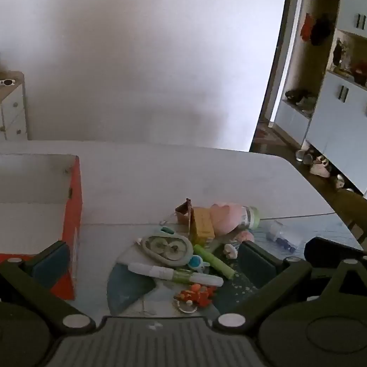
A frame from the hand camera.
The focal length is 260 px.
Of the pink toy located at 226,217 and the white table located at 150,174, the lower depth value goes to the pink toy.
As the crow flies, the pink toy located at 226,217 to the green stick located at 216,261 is 7.9 cm.
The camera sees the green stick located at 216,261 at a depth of 40.8 cm.
